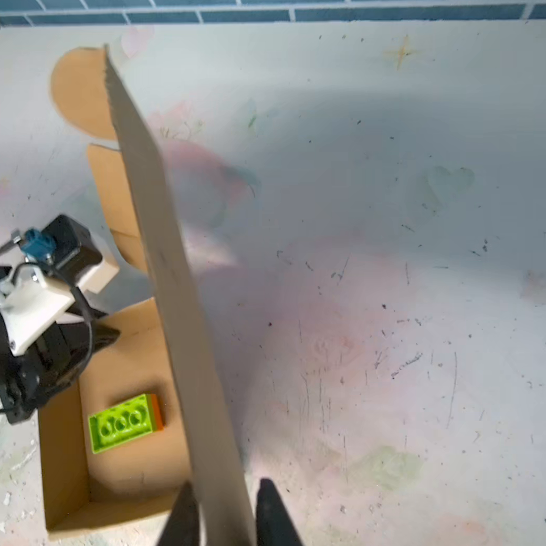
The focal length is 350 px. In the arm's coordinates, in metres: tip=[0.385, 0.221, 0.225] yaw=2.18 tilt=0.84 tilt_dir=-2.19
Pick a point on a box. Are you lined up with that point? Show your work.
Box: pixel (117, 486)
Where the gripper would land if lowered straight down: (313, 446)
Error right in the image: about -0.181 m
Error up in the image: about -0.035 m
Image right, in the arm's axes = (cos(yaw), sin(yaw)) = (cos(2.18), sin(2.18)) = (-0.572, 0.820)
Image up, in the arm's axes = (-sin(yaw), cos(yaw)) = (-0.820, -0.572)
Move = error right * image right + error up * image up = -0.181 * (-0.572, 0.820) + (-0.035) * (-0.820, -0.572) = (0.132, -0.128) m
New position = tip + move = (0.385, 0.221) + (0.132, -0.128) = (0.517, 0.093) m
Distance to move = sqrt(0.132^2 + (-0.128)^2) = 0.184 m
Lined up (within 0.02 m)? 0.184 >= 0.02, so no
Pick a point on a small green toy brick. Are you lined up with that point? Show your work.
Small green toy brick: pixel (132, 418)
Where the gripper would land if lowered straight down: (313, 446)
Error right in the image: about -0.155 m
Error up in the image: about 0.020 m
Image right, in the arm's axes = (cos(yaw), sin(yaw)) = (cos(2.18), sin(2.18)) = (-0.572, 0.820)
Image up, in the arm's axes = (-sin(yaw), cos(yaw)) = (-0.820, -0.572)
Move = error right * image right + error up * image up = -0.155 * (-0.572, 0.820) + 0.020 * (-0.820, -0.572) = (0.072, -0.139) m
New position = tip + move = (0.385, 0.221) + (0.072, -0.139) = (0.457, 0.082) m
Distance to move = sqrt(0.072^2 + (-0.139)^2) = 0.157 m
Lined up (within 0.02 m)? 0.157 >= 0.02, so no
